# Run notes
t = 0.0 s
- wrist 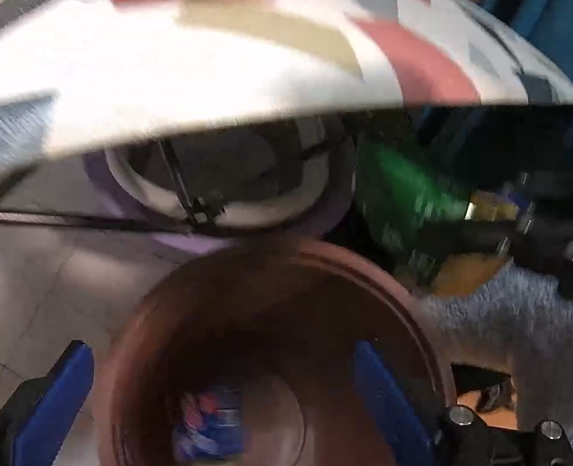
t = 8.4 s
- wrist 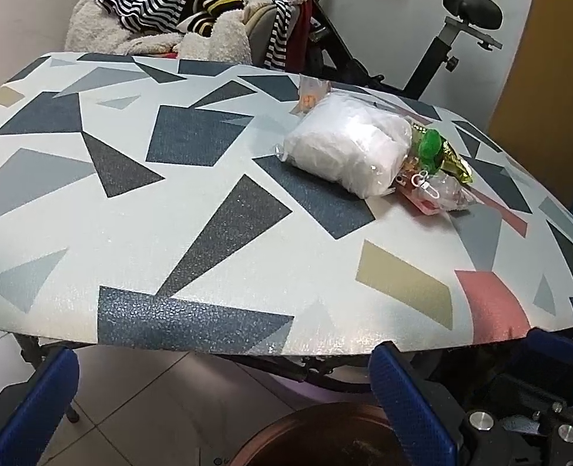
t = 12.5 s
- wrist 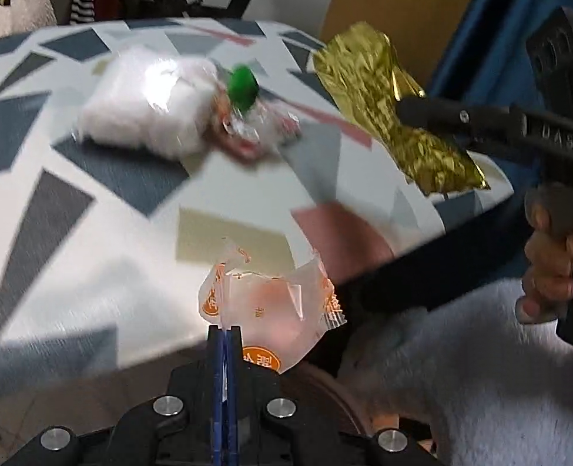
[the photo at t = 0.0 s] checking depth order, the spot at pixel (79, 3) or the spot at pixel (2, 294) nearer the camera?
spot at pixel (79, 3)
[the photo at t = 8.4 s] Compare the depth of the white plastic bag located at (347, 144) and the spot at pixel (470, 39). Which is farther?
spot at pixel (470, 39)
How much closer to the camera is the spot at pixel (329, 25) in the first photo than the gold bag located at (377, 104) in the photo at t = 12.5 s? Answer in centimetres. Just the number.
3.6
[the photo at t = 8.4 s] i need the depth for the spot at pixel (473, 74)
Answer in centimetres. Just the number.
117.2
